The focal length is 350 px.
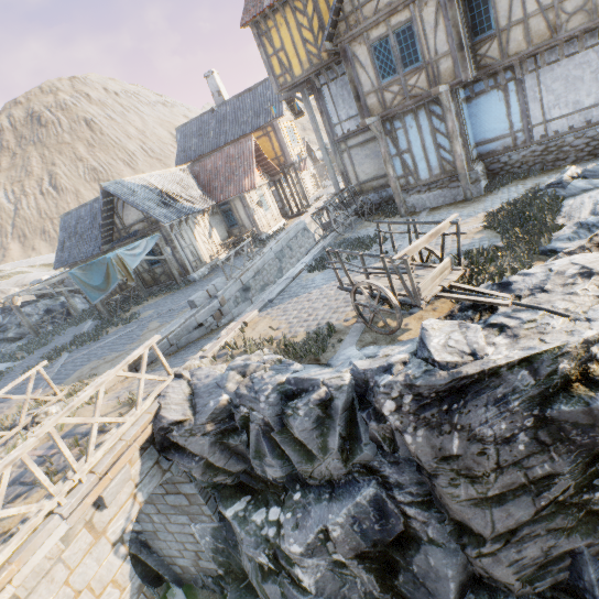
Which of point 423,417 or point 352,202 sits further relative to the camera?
point 352,202

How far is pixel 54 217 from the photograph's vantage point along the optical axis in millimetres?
70283

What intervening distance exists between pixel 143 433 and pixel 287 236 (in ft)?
53.2

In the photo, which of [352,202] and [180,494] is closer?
[180,494]

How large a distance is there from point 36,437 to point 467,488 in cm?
657

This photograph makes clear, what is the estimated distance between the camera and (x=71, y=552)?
592cm

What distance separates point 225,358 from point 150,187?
15.6 metres

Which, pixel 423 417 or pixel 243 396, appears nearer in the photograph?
pixel 423 417

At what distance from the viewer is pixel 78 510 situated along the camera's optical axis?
5.88 metres

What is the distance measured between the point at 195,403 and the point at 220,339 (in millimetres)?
2547

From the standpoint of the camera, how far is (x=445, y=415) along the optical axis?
5010 millimetres

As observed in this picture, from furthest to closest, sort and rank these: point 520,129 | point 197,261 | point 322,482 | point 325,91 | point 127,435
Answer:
1. point 197,261
2. point 325,91
3. point 520,129
4. point 127,435
5. point 322,482

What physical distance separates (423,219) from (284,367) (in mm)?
9001

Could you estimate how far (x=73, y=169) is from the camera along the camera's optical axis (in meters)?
77.4

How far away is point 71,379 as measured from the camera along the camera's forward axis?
12.3 m

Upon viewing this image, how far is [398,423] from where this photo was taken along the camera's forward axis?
5.38 metres

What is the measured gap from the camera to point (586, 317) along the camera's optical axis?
15.4 ft

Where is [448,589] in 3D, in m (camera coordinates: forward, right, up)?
(5.80, 2.43, -4.72)

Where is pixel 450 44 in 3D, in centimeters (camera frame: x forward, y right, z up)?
(1133, 501, 843)

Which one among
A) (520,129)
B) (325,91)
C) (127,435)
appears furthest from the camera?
(325,91)

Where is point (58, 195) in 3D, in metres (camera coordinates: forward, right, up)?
(73.30, -49.57, 21.52)

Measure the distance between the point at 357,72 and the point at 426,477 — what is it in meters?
13.8

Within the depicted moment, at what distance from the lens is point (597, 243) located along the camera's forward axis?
6.31 metres
